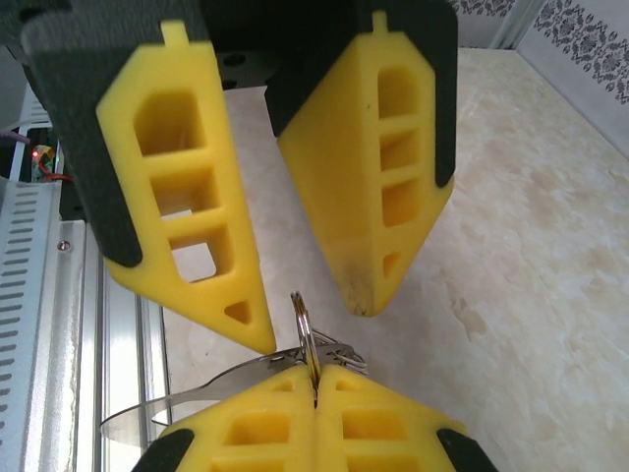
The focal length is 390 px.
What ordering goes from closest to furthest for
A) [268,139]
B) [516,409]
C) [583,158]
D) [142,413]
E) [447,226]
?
[142,413], [516,409], [447,226], [268,139], [583,158]

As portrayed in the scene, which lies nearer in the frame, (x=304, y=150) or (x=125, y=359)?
(x=304, y=150)

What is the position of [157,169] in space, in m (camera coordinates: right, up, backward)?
(-0.027, 0.012, -0.065)

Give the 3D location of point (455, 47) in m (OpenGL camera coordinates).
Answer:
(0.032, 0.043, -0.086)

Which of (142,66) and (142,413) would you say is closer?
(142,66)

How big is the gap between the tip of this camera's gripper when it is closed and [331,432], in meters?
0.031

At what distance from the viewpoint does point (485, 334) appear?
0.368 m

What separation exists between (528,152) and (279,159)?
0.375 meters

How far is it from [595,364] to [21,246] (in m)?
0.540

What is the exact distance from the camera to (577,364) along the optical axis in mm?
368

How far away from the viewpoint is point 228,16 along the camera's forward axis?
0.090 meters

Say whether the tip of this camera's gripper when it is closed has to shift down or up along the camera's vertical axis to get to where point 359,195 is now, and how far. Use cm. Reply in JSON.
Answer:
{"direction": "up", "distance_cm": 4.6}

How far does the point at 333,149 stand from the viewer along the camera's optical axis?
9.5cm

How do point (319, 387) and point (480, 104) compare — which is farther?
point (480, 104)

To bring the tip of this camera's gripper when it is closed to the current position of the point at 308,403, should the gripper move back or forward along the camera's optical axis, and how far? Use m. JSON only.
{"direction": "back", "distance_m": 0.021}

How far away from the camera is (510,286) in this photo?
409mm

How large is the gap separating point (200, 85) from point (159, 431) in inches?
10.82

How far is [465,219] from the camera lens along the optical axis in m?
0.456

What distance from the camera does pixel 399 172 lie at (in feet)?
0.289

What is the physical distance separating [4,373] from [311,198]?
291 millimetres

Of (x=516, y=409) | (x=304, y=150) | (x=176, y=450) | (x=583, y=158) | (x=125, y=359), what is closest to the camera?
(x=176, y=450)

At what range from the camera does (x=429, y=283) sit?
0.391 metres

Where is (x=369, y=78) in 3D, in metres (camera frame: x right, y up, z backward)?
(0.011, 0.033, -0.079)

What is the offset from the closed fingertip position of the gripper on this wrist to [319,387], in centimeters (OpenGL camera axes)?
(0.0, 0.5, 1.5)

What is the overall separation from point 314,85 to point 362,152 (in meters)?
0.025

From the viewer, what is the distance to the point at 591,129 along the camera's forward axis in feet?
2.121

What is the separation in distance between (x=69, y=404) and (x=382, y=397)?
282 mm
